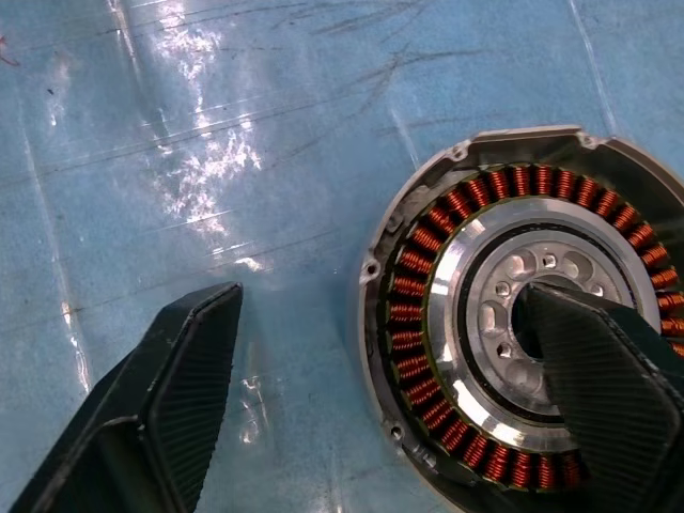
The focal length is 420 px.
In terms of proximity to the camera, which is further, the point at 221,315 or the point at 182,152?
the point at 182,152

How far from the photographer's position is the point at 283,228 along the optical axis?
4.57 inches

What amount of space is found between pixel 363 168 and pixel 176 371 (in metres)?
0.08

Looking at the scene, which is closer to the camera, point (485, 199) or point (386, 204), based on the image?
point (485, 199)

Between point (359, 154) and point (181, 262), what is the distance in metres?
0.06

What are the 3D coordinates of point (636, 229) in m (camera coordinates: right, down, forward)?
(0.072, -0.007, 0.100)

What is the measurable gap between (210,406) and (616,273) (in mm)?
94

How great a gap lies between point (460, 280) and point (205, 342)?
0.06m

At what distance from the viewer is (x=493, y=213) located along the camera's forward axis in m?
0.10

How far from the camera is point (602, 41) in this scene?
14.3 cm

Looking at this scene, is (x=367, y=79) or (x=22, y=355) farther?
(x=367, y=79)

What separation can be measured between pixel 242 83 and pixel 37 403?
99 millimetres

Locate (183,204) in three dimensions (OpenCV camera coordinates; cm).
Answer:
(-4.1, -1.4, 11.3)

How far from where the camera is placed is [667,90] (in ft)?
0.47

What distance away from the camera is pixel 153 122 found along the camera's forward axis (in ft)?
0.38

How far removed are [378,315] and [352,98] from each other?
6.7cm

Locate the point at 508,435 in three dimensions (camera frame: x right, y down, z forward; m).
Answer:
(0.038, 0.039, 0.092)

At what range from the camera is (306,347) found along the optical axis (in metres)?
0.11

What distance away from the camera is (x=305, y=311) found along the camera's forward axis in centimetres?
11.4

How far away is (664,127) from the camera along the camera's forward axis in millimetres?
142

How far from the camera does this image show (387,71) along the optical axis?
0.13 meters
